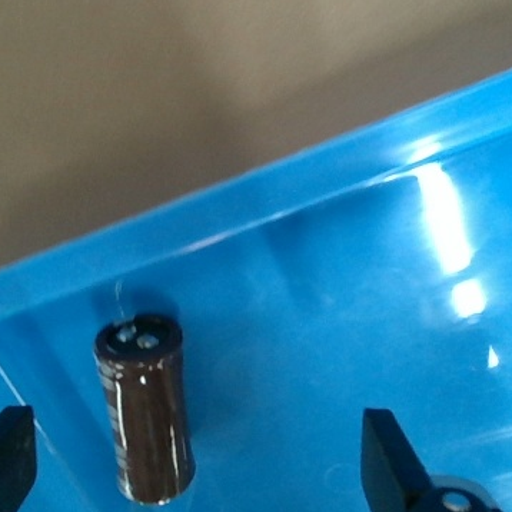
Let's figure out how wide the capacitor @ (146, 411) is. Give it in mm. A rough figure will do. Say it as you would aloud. Twenty-six millimetres.
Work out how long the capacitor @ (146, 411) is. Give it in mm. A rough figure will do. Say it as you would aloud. Sixty-seven millimetres.
